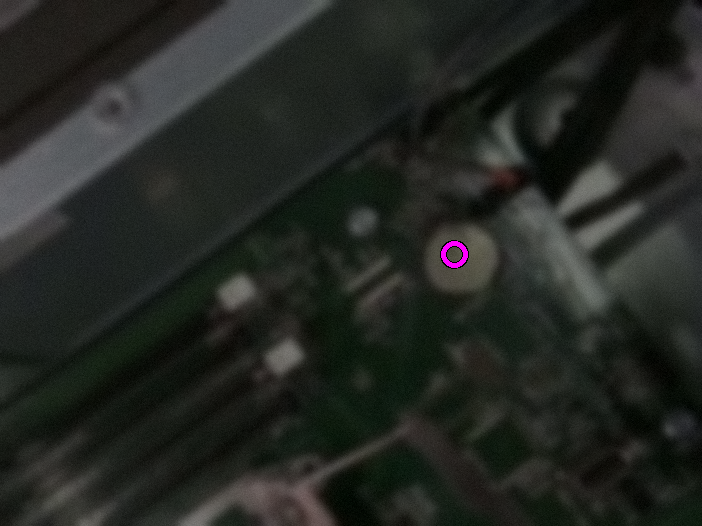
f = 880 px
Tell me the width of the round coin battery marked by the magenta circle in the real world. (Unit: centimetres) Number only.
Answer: 2.2
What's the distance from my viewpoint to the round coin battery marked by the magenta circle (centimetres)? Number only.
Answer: 23.3
